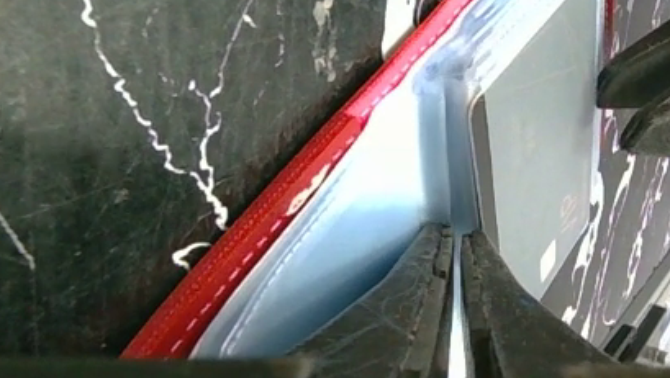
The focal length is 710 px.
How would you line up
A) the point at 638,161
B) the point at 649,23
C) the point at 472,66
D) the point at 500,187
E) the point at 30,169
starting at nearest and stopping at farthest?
the point at 30,169 → the point at 472,66 → the point at 500,187 → the point at 649,23 → the point at 638,161

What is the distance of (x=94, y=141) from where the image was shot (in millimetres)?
82

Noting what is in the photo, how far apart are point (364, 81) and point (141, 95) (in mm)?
43

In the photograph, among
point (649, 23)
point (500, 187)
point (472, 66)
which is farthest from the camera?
point (649, 23)

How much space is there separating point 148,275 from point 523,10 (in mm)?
81

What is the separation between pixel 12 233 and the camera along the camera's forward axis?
0.078 meters

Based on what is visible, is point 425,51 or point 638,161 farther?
point 638,161

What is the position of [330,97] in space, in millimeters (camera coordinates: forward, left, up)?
(112, 0, 14)

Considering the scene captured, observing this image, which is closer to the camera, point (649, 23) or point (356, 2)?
point (356, 2)

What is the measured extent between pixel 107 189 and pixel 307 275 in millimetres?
35

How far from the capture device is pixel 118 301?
9.2 centimetres

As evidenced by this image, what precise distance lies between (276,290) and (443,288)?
0.085 feet

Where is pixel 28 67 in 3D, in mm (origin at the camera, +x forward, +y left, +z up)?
(74, 29, 12)

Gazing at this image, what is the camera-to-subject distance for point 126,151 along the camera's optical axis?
0.085m

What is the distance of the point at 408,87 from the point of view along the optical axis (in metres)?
0.120

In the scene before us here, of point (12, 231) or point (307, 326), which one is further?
point (307, 326)

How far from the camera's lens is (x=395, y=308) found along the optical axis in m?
0.097

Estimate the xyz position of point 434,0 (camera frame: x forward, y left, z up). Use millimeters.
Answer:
(127, -18, 34)

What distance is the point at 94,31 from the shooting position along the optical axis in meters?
0.078

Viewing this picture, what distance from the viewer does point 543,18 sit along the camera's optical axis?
136 millimetres

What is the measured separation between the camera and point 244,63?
9.5 cm

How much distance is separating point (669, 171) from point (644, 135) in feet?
0.805
